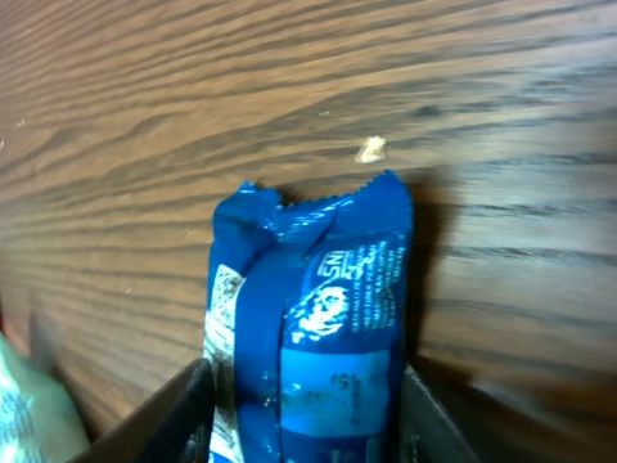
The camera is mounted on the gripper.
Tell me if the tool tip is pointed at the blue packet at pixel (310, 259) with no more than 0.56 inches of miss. no
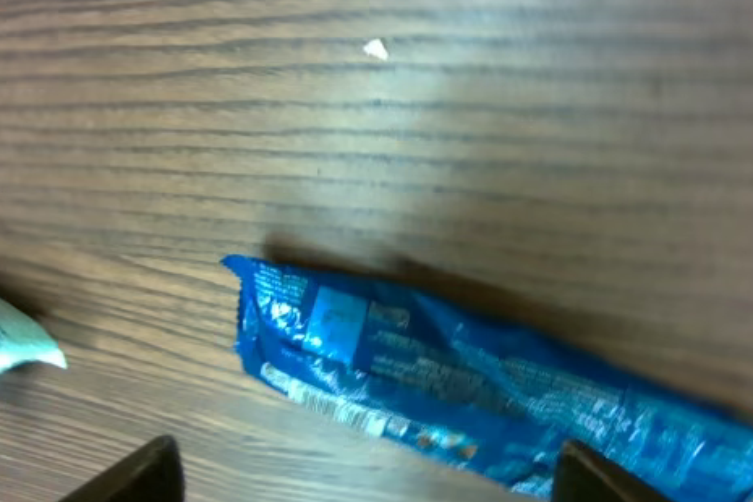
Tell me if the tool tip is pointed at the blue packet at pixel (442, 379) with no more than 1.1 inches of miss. no
